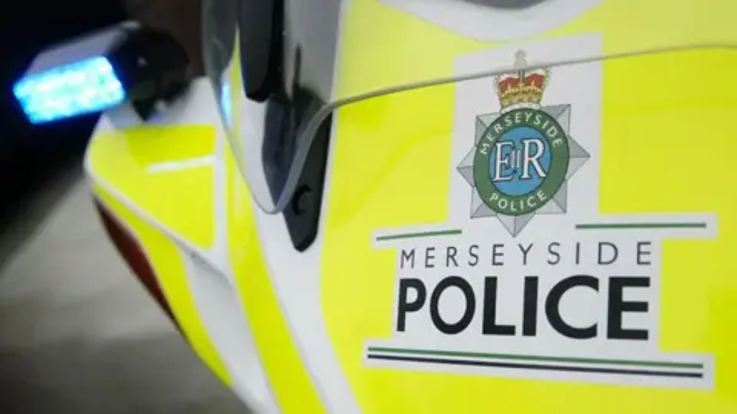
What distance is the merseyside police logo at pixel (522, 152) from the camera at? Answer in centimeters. The depth is 113.4 centimeters.
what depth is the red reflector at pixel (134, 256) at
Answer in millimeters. That's 1451 millimeters.
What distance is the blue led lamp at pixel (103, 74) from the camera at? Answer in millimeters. It's about 1445 millimeters away.
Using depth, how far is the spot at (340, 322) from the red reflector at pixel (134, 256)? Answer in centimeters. 30.8 centimeters
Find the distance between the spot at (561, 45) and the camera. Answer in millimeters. It's about 1122 millimeters away.
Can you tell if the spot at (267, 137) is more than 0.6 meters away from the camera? yes
